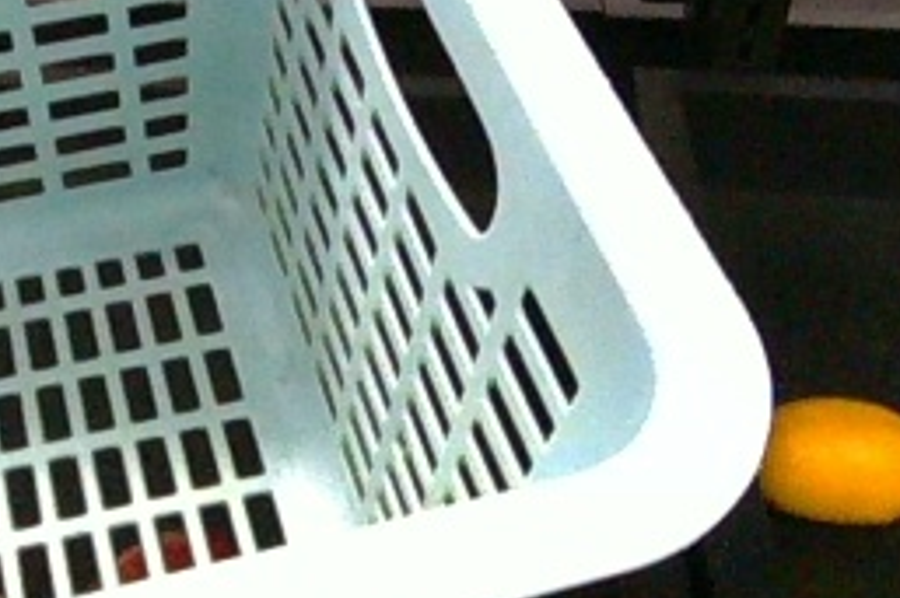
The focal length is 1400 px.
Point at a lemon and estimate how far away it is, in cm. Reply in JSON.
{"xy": [845, 459], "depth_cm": 61.5}
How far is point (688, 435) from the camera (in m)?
0.22
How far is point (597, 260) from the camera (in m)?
0.25
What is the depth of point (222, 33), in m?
0.46
